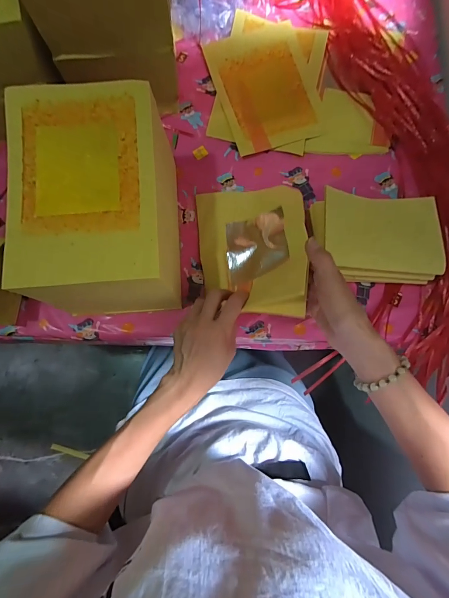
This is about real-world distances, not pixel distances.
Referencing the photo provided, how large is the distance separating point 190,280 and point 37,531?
0.33 meters

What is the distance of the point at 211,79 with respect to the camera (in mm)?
524

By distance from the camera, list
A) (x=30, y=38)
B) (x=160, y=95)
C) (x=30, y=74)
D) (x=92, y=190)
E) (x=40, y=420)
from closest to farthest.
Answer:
(x=92, y=190)
(x=30, y=38)
(x=30, y=74)
(x=160, y=95)
(x=40, y=420)

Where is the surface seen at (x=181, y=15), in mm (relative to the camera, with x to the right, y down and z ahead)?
(-73, -479, 523)

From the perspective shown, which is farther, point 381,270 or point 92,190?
point 381,270

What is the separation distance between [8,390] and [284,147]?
1.26 m

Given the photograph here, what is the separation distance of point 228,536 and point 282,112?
570 millimetres

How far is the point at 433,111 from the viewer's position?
0.49 meters

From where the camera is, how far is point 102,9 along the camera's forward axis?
0.44m

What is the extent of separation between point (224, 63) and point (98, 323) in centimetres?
47.5

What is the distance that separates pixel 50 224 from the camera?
32.5 centimetres

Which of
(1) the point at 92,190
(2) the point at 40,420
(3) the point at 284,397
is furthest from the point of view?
(2) the point at 40,420

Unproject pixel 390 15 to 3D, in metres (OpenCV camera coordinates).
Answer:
(0.291, -0.498, 0.544)

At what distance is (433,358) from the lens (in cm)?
44.2

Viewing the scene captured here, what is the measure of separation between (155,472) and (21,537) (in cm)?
17.8

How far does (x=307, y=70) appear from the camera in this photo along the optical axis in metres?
0.52

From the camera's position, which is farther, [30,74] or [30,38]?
[30,74]

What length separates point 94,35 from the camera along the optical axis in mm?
439

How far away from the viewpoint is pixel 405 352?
44.8 cm

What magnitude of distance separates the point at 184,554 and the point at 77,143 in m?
0.40

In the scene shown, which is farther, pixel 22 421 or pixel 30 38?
pixel 22 421

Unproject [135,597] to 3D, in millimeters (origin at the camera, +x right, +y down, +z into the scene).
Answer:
(-58, 196, 203)

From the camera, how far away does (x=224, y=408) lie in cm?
56.8
